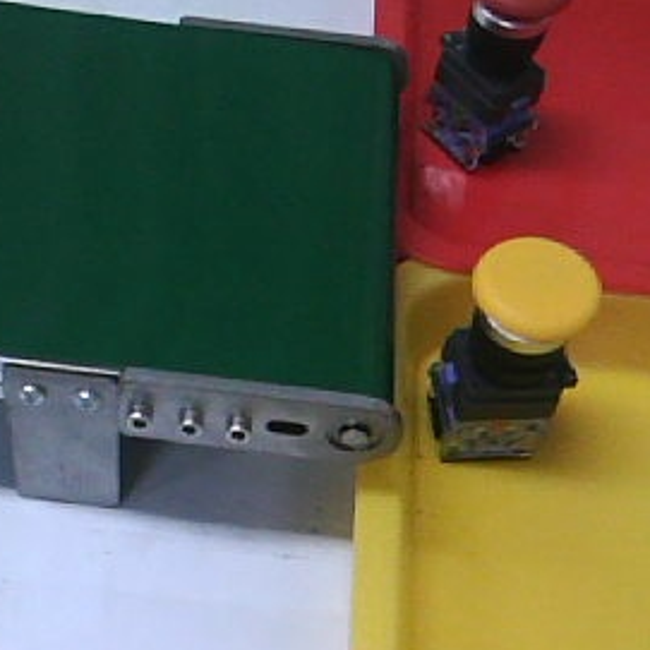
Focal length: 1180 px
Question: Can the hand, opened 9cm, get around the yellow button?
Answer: yes

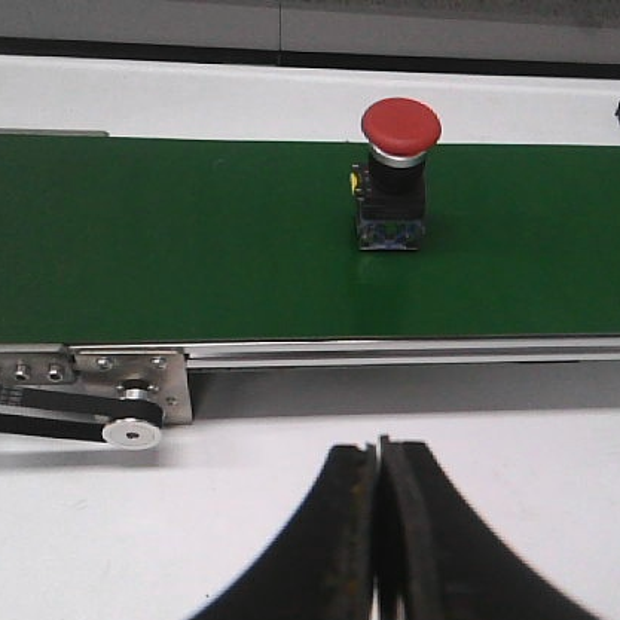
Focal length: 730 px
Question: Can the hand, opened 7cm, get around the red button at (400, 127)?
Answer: yes

